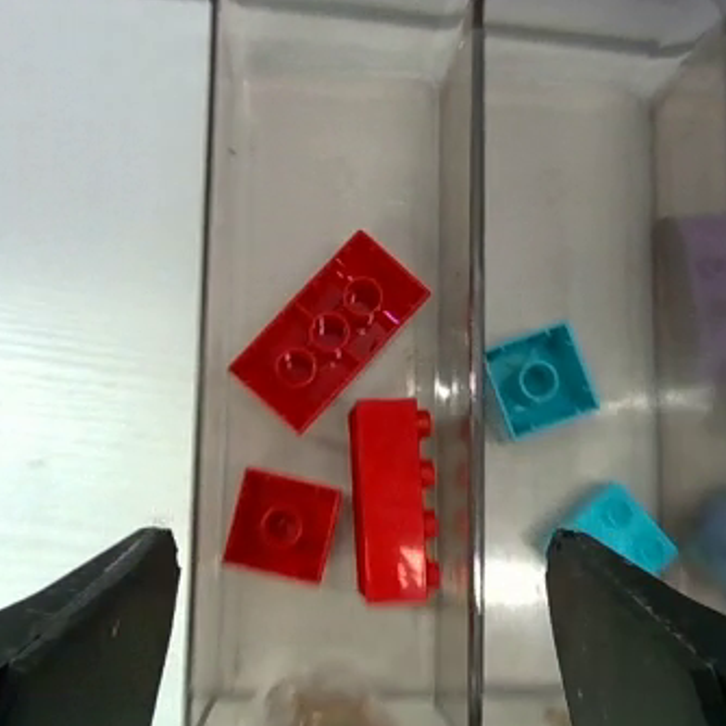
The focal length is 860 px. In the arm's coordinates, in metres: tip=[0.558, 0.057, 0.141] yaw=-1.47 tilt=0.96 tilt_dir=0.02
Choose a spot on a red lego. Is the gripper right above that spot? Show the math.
Red lego: at (338, 322)
Spot straight below the gripper: (322, 534)
Error right in the image ≈ 0.005 m
Error up in the image ≈ 0.068 m
Image right, in the arm's axes = (cos(yaw), sin(yaw)) = (cos(-1.47), sin(-1.47)) = (0.101, -0.995)
Image up, in the arm's axes = (-sin(yaw), cos(yaw)) = (0.995, 0.101)
Move = error right × image right + error up × image up = 0.005 × (0.101, -0.995) + 0.068 × (0.995, 0.101) = (0.068, 0.002) m
Goal = tip + move = (0.558, 0.057) + (0.068, 0.002) = (0.626, 0.059) m
Distance to move = √(0.068² + 0.002²) = 0.068 m
Lined up (within 0.02 m)? 0.068 ≥ 0.02, so no
